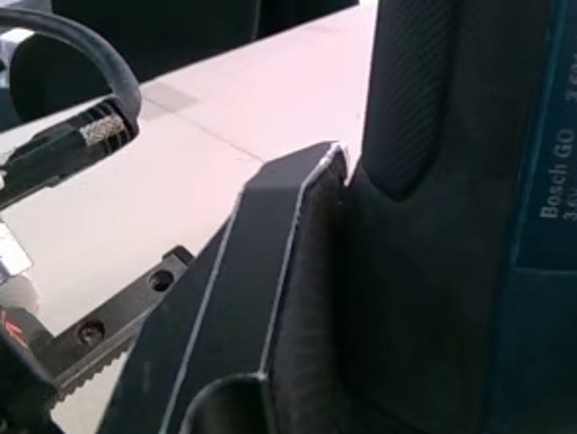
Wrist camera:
(1) Find the distance between the surface at (536, 217) and the camera.
Solution: 6.8 cm
(2) camera to the surface at (513, 38) distance pls
Solution: 6.3 cm
(3) Distance from the surface at (548, 124) to the surface at (286, 268)?
Solution: 2.6 cm
